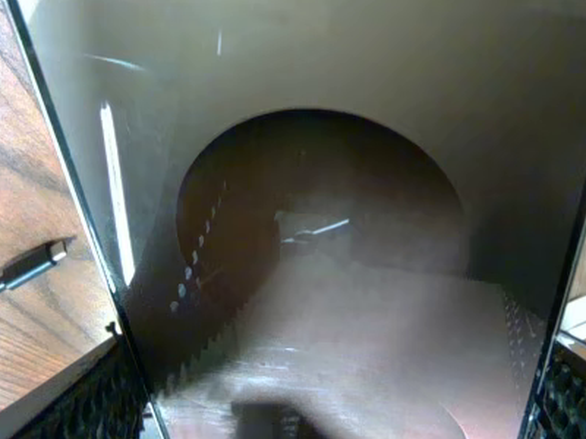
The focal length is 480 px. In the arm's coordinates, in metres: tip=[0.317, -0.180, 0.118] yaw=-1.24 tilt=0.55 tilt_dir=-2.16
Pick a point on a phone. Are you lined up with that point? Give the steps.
Phone: pixel (342, 152)
Going straight down, the gripper lands at: (340, 364)
Offset right in the image ≈ 0.007 m
Offset up in the image ≈ 0.040 m
Image right, in the arm's axes = (cos(yaw), sin(yaw)) = (cos(-1.24), sin(-1.24)) = (0.325, -0.946)
Image up, in the arm's axes = (-sin(yaw), cos(yaw)) = (0.946, 0.325)
Move = offset right * image right + offset up * image up = 0.007 * (0.325, -0.946) + 0.040 * (0.946, 0.325) = (0.040, 0.006) m
New position = tip + move = (0.317, -0.180) + (0.040, 0.006) = (0.357, -0.174) m
Length of the move = sqrt(0.040^2 + 0.006^2) = 0.040 m
Lined up (within 0.02 m)? 0.040 >= 0.02, so no
